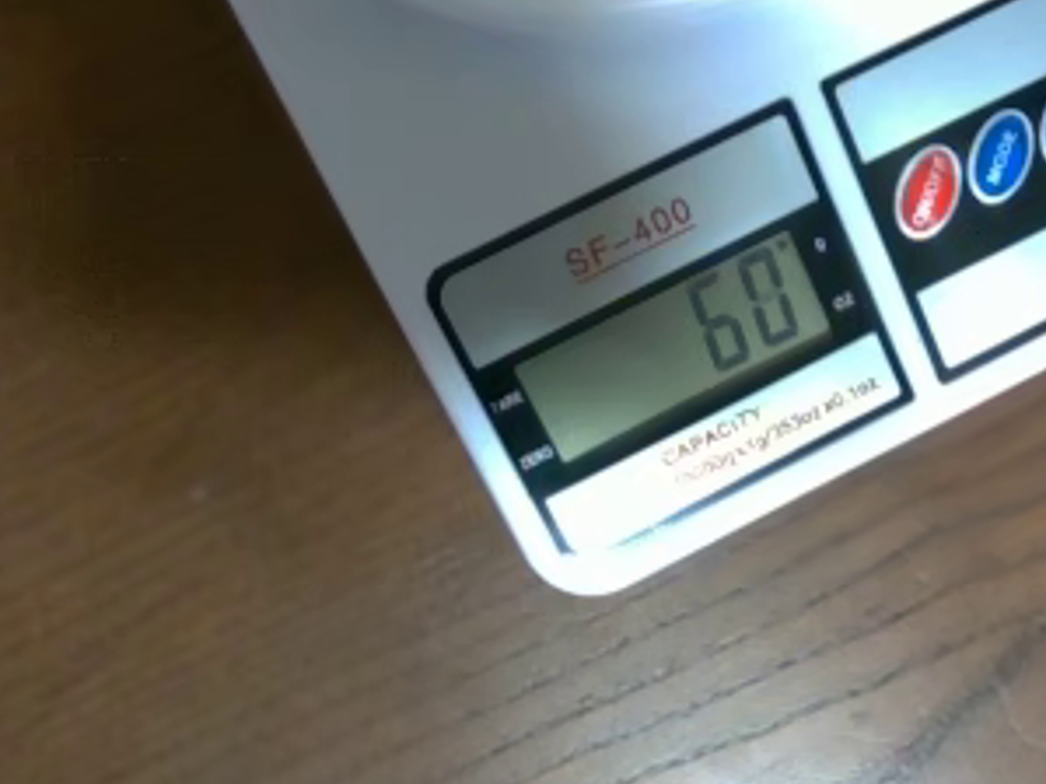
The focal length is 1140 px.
To grasp the display at (729, 327), the gripper must open about 2cm.
The overall length of the display at (729, 327) works out to 5cm.
From the viewpoint of this photo, the white digital scale at (774, 169) is 19cm away.
